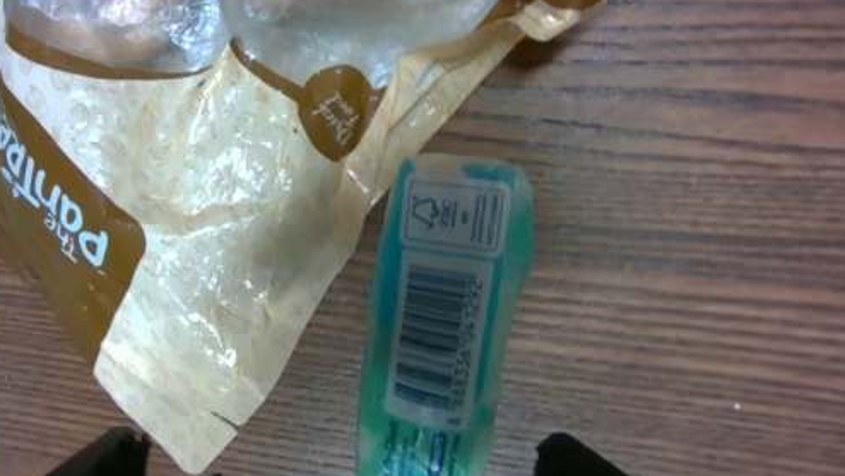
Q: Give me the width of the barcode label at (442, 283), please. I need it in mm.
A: 16 millimetres.
